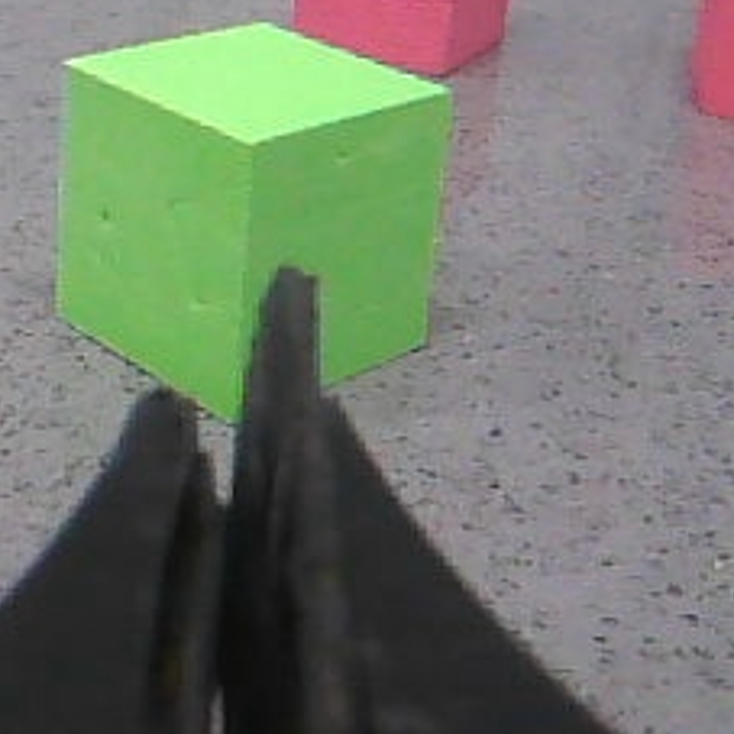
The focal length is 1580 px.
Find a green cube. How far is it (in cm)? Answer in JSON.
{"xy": [253, 215], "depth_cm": 30.6}
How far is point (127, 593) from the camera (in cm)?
8.9
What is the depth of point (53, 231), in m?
0.41
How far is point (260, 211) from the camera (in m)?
0.31
